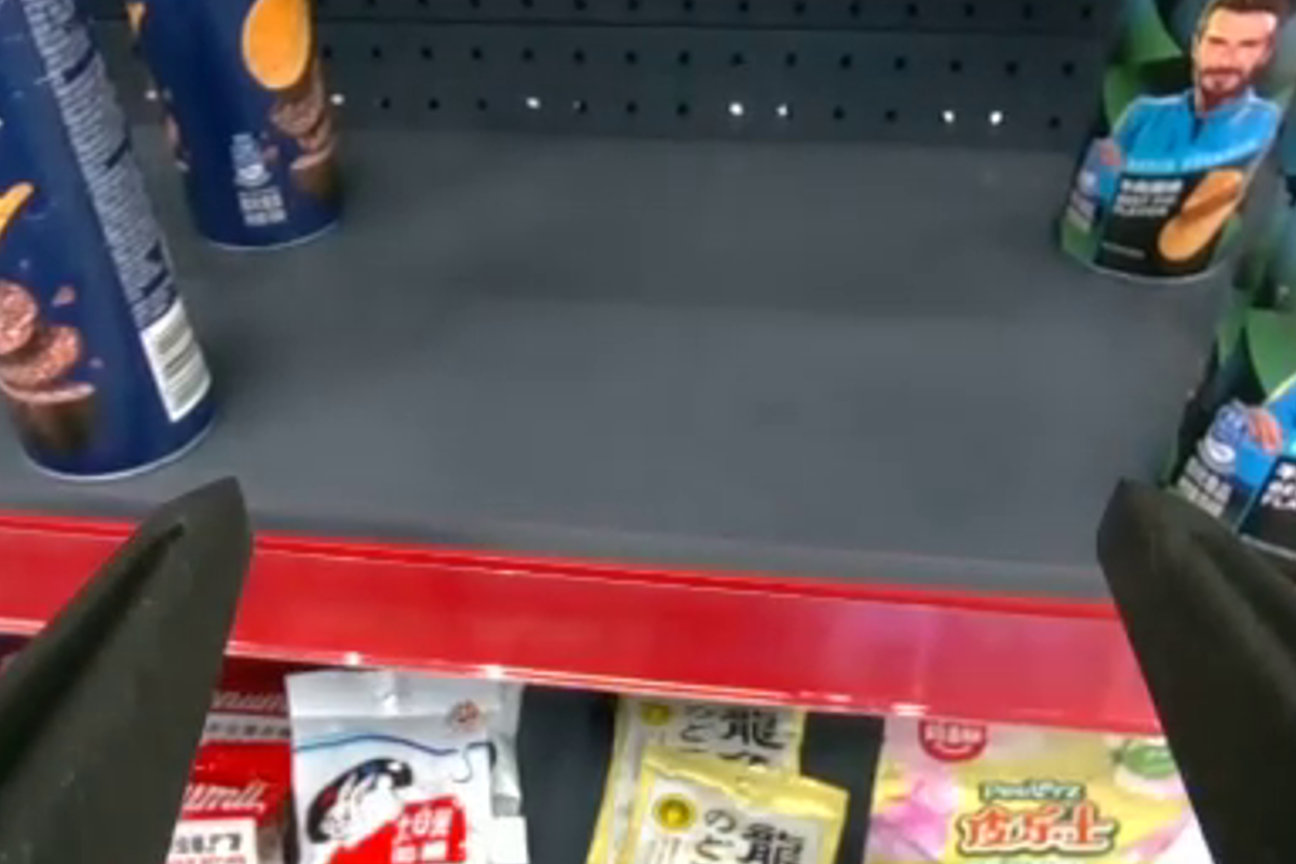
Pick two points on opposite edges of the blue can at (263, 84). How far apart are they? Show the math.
Actual size ≈ 6.0 cm
Opposite edges: (166, 105), (318, 73)
Apparent size = √((318 - 166)² + (105 - 73)²) = 155 px
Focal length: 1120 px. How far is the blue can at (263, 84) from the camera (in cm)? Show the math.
Depth = focal length · actual size / apparent size = 1120 · 6.0 / 155 = 43.4 cm
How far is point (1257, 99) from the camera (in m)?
0.398
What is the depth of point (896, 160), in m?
0.532
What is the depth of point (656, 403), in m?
0.393
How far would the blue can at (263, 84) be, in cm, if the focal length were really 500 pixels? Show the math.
Depth = focal length · actual size / apparent size = 500 · 6.0 / 155 = 19.4 cm
